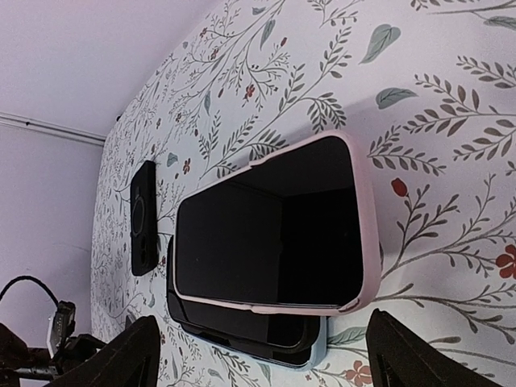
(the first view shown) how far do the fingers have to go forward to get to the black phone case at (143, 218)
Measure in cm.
21.9 cm
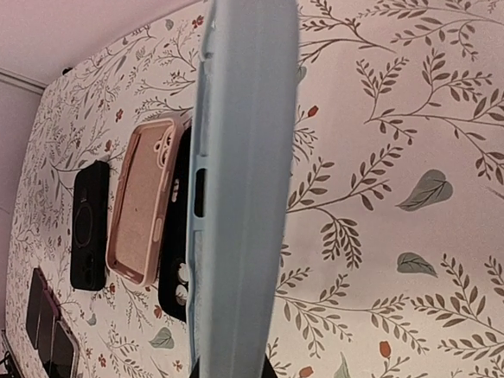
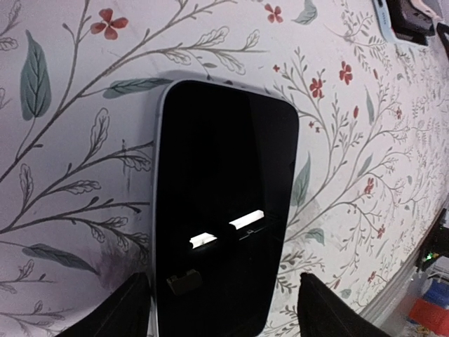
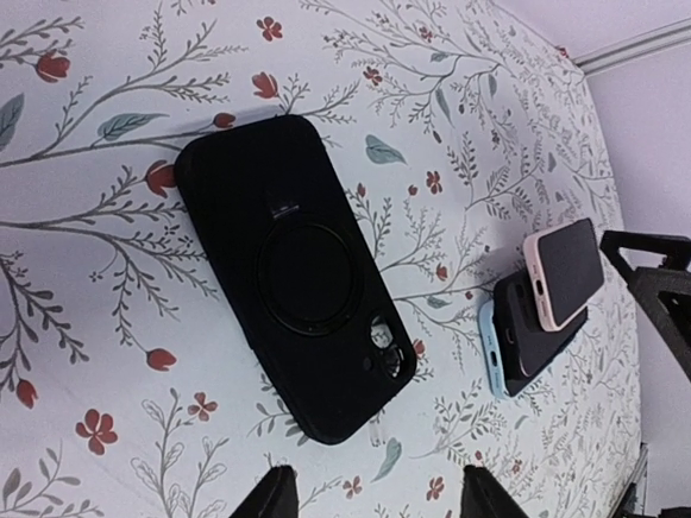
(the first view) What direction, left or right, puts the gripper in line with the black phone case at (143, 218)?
left
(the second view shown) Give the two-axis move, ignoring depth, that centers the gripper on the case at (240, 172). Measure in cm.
right by 0.0 cm, up by 7.2 cm
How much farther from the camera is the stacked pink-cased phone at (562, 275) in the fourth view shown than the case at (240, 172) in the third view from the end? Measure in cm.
25.1 cm
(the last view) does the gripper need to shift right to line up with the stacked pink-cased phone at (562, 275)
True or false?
true
